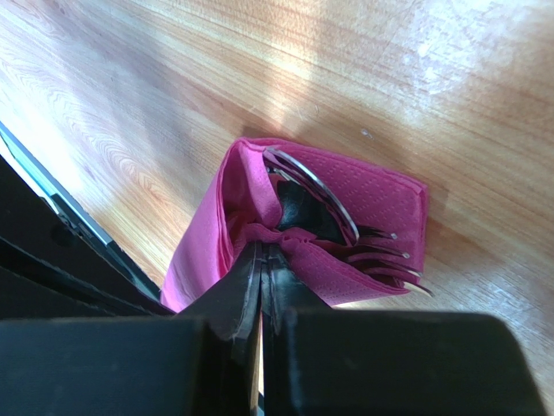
[request] Along the viewing direction, how far away is the napkin near (383, 198) (millimeters)?
[reply] About 99 millimeters
[request] How far is the utensils near (385, 257) from where the picture was taken (millimeters)?
[reply] About 111 millimeters
[request] What's the camera's distance to the spot at pixel (479, 156) (millimeters)?
[reply] About 76 millimeters
[request] which one closer to camera, the spot at pixel (276, 62) or the spot at pixel (311, 222)?
[reply] The spot at pixel (276, 62)
[request] Q: distance between the utensils near (385, 257) and the napkin near (383, 198) (millimeters)?
[reply] About 21 millimeters
[request] is the spot at pixel (240, 299) nearer to camera compared to the spot at pixel (525, 57)
[reply] No
